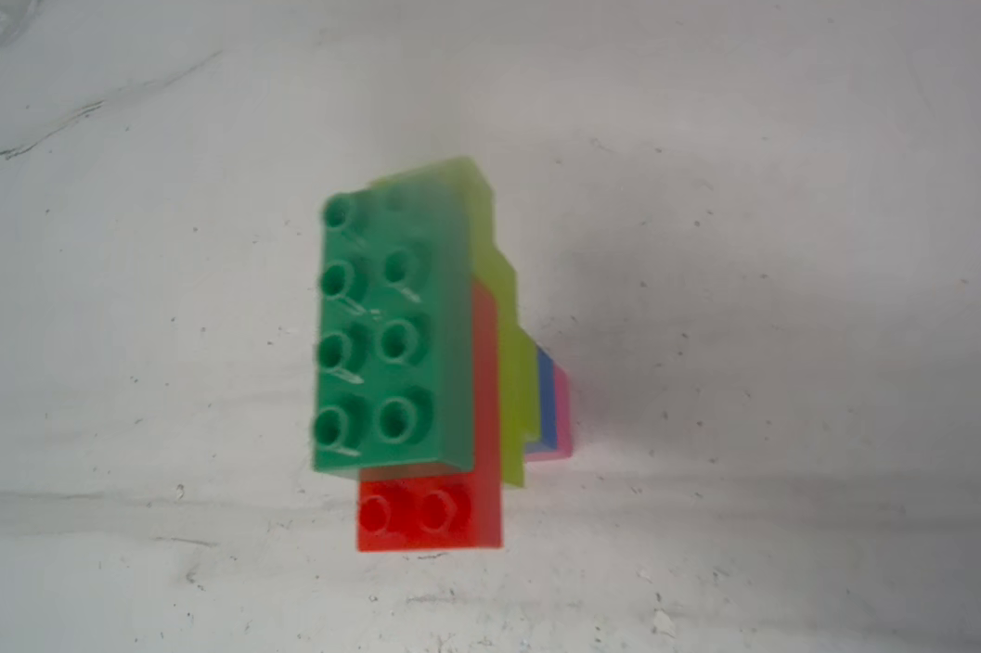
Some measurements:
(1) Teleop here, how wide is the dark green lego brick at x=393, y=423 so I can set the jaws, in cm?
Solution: Roughly 3.5 centimeters.
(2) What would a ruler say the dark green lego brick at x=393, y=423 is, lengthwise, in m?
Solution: I'd say 0.064 meters.
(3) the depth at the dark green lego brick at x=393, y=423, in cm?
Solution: Looks like 13.5 centimeters.
